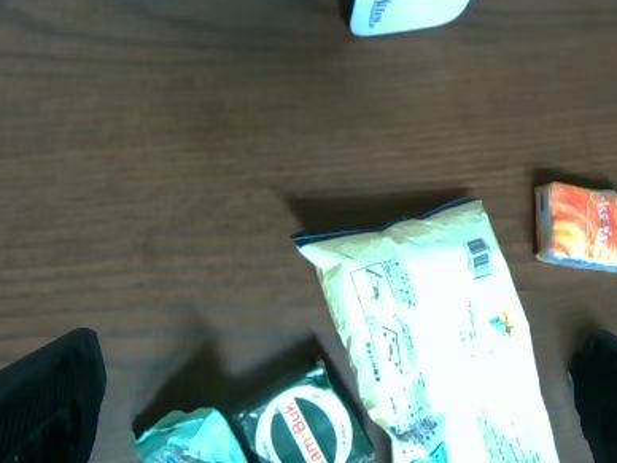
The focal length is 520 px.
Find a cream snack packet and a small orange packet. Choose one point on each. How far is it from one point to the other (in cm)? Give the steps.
Cream snack packet: pixel (428, 317), depth ≈ 29.3 cm
Small orange packet: pixel (590, 237), depth ≈ 34.2 cm
Gap across the image ≈ 12.3 cm
Depth gap = 34.2 - 29.3 = 4.9 cm
Distance = √(gap across the image² + depth gap²) = √(12.3² + 4.9²) = 13.2 cm
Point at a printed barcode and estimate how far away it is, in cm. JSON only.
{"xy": [477, 247], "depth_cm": 31.3}
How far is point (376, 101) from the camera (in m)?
0.37
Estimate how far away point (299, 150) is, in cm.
35.4
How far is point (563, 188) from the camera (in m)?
0.35
